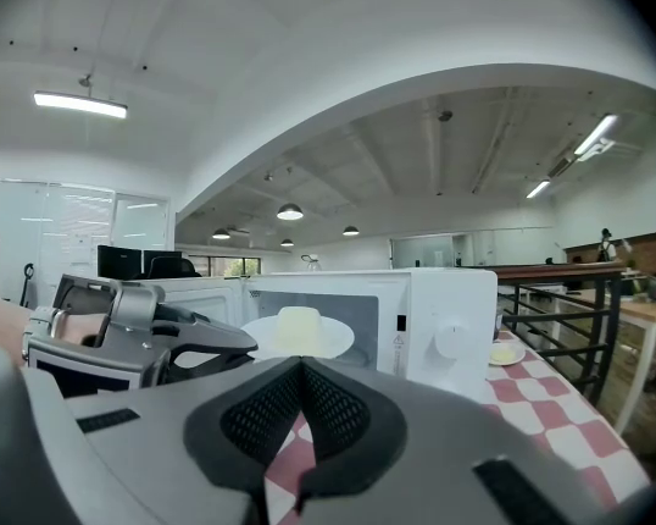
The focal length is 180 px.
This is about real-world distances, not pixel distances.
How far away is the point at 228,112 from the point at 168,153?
146.9cm

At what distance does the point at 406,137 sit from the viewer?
2.680m

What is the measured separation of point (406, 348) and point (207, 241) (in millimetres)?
5104

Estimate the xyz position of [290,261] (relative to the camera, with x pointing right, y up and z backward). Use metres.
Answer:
(-1.053, 0.021, -5.152)

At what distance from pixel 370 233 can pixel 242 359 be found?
522.1 centimetres

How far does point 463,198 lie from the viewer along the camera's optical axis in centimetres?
414.0

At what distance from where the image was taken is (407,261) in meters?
5.182

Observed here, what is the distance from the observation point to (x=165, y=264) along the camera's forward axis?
967 mm

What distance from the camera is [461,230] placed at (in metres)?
4.205

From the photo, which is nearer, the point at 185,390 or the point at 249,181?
the point at 185,390

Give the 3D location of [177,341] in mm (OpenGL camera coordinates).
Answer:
(-110, -58, -103)

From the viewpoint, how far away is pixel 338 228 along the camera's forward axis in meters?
5.431

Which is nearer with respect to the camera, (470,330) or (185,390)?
(185,390)

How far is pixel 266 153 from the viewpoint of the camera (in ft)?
4.885

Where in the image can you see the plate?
(335,337)

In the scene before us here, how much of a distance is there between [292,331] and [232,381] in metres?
0.157

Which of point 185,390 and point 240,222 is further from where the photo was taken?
point 240,222

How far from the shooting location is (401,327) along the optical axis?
0.236m
